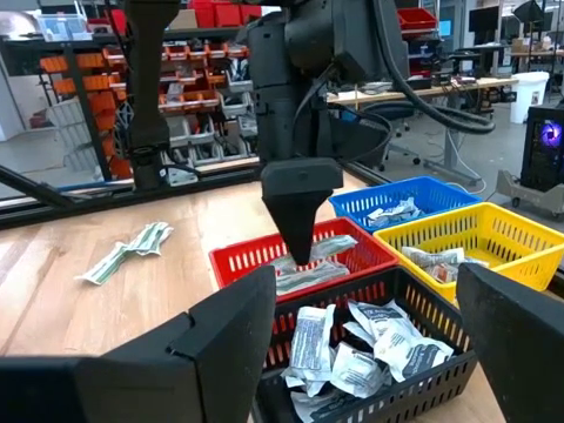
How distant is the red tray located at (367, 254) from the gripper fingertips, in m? about 0.272 m
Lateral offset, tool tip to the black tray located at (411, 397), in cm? right by 4.2 cm
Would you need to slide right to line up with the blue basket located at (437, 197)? yep
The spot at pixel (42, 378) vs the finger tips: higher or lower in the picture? lower
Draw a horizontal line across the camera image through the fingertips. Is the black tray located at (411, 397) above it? nope
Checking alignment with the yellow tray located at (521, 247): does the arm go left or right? right
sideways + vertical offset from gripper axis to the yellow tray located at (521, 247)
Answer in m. right by 0.186 m, down by 0.112 m
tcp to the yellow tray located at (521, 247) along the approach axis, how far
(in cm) about 25.7 cm
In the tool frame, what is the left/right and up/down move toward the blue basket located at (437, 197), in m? right by 0.133 m, down by 0.100 m
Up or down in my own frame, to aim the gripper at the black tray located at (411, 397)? down
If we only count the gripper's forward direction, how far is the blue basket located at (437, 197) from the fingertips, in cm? about 38.3 cm
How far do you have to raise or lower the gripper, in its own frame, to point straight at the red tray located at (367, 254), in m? down by 0.114 m
